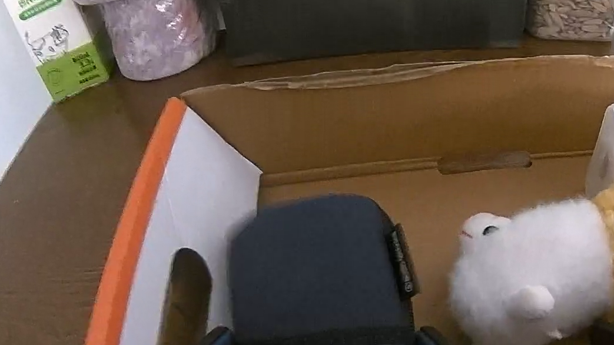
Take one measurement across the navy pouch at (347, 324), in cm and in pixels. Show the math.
True size ~ 6.2 cm
Edges: (232, 327), (414, 323)
Apparent size = sqrt((414 - 232)**2 + (327 - 323)**2) = 182 px
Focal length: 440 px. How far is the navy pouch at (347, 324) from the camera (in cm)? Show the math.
Depth = focal length * true size / apparent size = 440 * 6.2 / 182 = 15.0 cm
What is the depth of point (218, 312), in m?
0.181
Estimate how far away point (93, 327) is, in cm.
12.7
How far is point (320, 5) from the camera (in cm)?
32.5
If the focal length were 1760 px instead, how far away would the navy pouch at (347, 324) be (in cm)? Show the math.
Depth = focal length * true size / apparent size = 1760 * 6.2 / 182 = 60.0 cm
